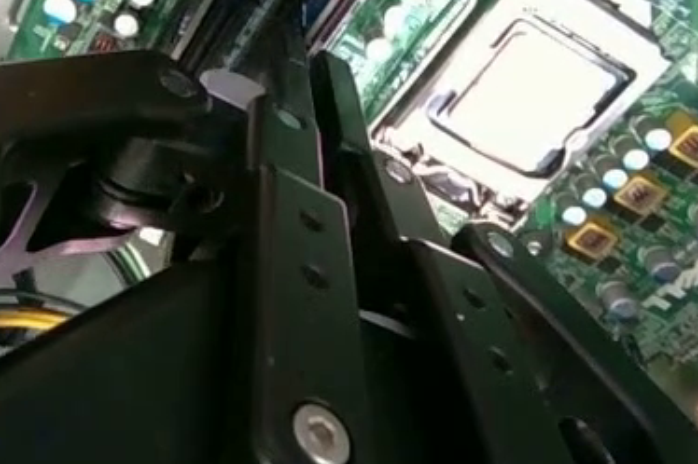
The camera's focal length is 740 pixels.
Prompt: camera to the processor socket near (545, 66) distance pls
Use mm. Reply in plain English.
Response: From the lens, the processor socket near (545, 66) is about 179 mm away.

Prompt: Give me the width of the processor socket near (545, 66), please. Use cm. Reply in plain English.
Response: From the image, the width of the processor socket near (545, 66) is estimated at 5.6 cm.

